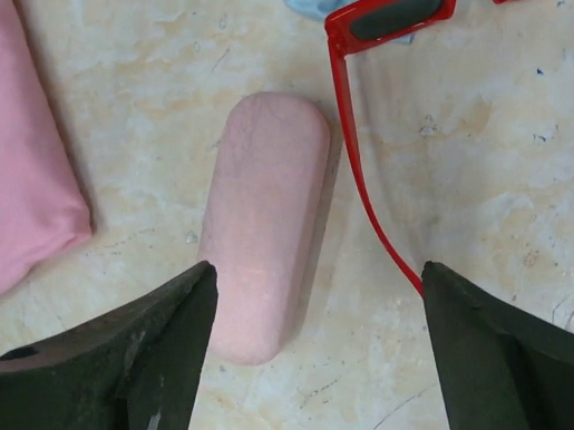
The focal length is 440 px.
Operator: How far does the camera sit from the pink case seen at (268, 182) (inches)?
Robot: about 9.4 in
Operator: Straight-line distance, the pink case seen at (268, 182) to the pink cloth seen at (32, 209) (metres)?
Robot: about 0.198 m
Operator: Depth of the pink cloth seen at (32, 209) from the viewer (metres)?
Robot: about 0.314 m
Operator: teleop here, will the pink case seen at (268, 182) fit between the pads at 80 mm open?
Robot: yep
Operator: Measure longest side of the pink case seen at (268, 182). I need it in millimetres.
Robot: about 153 mm
